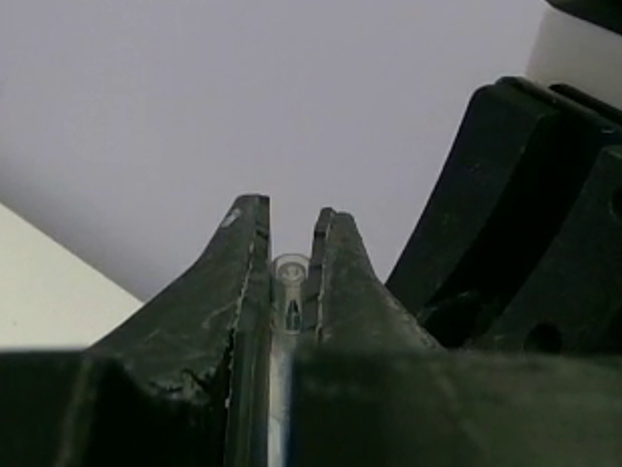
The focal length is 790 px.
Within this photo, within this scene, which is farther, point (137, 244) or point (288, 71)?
point (137, 244)

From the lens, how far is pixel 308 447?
0.034 meters

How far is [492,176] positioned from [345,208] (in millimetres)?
622

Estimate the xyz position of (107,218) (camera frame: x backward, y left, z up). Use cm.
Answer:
(-89.5, 22.7, 1.8)

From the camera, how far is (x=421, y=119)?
29.66 inches

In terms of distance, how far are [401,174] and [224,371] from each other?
0.705 metres

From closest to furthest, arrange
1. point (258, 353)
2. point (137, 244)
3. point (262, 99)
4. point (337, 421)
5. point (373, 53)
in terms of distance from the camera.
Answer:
point (337, 421) → point (258, 353) → point (373, 53) → point (262, 99) → point (137, 244)

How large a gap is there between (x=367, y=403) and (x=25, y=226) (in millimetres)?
859

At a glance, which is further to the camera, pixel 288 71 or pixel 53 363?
pixel 288 71

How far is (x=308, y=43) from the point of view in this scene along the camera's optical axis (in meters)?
0.774

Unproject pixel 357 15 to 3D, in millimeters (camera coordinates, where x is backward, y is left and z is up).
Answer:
(-751, -45, 212)

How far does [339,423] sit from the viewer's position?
3.4 cm

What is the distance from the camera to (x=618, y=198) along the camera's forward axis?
0.162m

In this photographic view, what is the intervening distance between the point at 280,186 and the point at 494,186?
0.646 metres

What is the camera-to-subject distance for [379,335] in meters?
0.088

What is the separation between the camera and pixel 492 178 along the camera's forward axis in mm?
177

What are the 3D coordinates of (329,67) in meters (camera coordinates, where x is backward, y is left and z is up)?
(-0.772, -0.018, 0.165)

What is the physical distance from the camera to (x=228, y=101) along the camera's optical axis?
0.816m

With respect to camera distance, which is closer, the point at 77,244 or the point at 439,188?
the point at 439,188

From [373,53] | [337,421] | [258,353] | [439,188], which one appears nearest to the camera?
[337,421]

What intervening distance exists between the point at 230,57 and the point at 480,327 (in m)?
0.667

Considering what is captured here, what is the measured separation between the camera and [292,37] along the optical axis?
77.8 centimetres

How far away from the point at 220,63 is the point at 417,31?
0.210 meters
